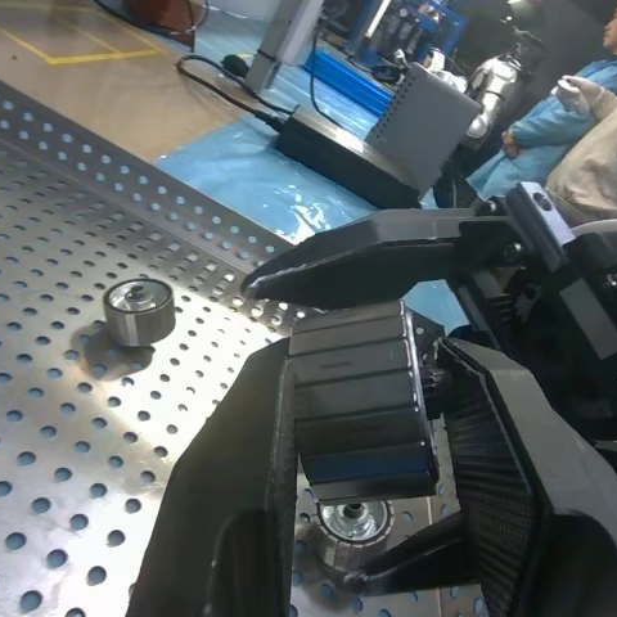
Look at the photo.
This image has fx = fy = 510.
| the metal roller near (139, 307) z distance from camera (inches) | 10 |
